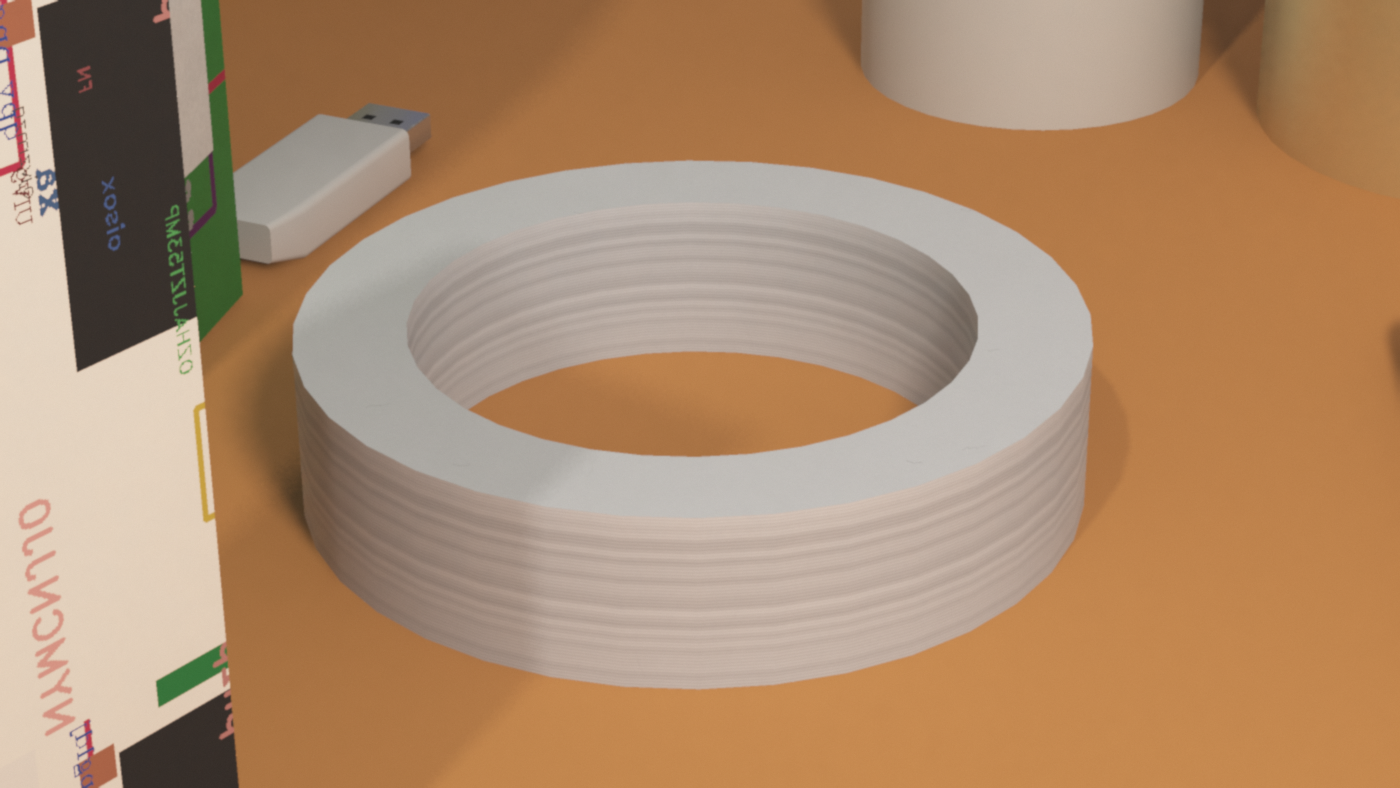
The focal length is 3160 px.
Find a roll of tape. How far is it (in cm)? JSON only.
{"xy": [693, 530], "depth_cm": 37.4}
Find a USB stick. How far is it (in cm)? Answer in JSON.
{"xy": [323, 179], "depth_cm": 49.8}
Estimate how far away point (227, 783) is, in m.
0.323
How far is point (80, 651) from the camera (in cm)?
30.0
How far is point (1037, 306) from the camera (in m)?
0.423
